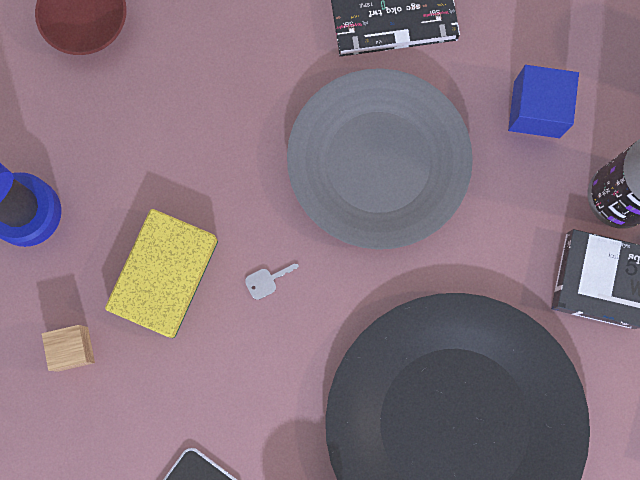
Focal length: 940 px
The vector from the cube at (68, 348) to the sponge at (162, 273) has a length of 0.11 m.
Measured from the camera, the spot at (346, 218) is 0.94 m away.
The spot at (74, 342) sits 0.89 m from the camera.
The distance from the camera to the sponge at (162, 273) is 0.91 m.
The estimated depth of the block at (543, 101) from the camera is 0.91 m.
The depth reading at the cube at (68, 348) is 0.89 m.
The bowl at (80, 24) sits 0.98 m from the camera.
